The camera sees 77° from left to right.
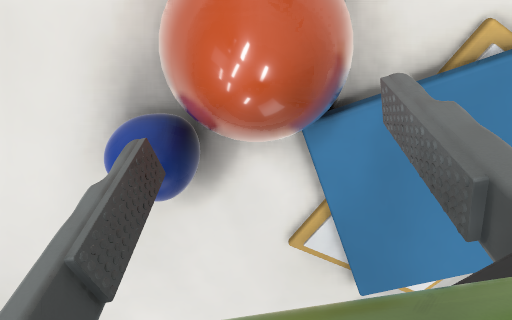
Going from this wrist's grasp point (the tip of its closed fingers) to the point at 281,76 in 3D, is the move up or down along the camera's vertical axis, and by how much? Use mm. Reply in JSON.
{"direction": "up", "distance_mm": 19}

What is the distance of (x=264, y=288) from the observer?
1.109 ft

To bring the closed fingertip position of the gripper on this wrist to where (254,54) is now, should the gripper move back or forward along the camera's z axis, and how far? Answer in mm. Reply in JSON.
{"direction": "back", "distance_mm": 25}

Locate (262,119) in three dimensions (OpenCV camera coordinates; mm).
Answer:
(3, -17, 136)

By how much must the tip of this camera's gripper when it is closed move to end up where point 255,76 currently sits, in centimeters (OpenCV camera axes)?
(-0.3, -1.8, -2.3)

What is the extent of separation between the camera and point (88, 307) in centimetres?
9.6

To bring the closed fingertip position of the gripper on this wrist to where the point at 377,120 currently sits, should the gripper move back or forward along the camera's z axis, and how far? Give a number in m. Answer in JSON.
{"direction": "forward", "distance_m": 0.059}

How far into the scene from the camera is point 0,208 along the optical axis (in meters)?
0.278

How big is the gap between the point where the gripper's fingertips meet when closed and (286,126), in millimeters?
11

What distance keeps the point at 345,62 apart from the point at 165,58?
8.5cm

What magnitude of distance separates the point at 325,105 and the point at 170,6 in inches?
3.31

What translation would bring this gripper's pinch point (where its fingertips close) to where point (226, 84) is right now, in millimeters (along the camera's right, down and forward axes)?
(-15, -16, -20)

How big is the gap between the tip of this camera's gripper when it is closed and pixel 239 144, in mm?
96

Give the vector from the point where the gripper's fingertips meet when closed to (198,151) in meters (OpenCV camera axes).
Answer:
(-0.041, 0.008, 0.066)

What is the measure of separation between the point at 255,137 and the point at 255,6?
0.193 feet

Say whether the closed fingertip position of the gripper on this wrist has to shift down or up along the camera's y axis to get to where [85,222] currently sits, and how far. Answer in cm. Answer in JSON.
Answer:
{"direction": "down", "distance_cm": 3.3}

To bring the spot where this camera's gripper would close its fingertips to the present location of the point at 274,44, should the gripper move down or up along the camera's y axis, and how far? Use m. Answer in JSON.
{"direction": "up", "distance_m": 0.030}

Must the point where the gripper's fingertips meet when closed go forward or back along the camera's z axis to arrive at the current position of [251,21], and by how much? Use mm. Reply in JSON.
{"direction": "back", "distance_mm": 25}

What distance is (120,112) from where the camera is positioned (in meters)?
0.226

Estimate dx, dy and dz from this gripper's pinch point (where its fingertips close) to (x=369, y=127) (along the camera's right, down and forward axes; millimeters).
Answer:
(70, -8, 62)
